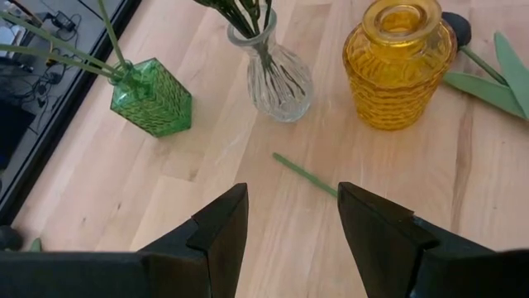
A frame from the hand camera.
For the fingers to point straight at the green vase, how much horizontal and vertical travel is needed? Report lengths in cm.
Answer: 12.5cm left, 1.5cm up
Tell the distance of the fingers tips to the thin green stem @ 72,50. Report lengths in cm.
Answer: about 24.9cm
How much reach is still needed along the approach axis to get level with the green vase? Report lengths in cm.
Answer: about 17.1cm
